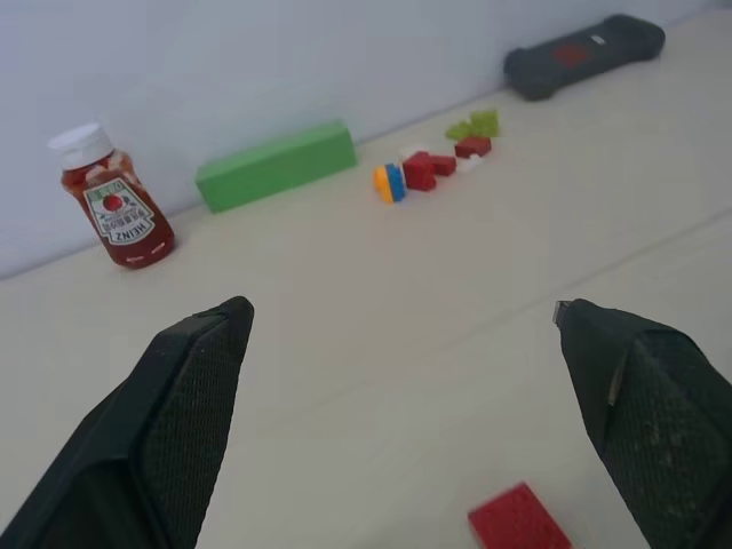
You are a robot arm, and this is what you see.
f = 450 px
Prompt: how wide would u say the block at [280, 165] is
Response: Approximately 0.064 meters.

Prompt: What is the longest dimension of the block at [280, 165]?
Response: around 0.204 meters

Prompt: Estimate depth: the block at [280, 165].
Response: It's 0.572 meters away.

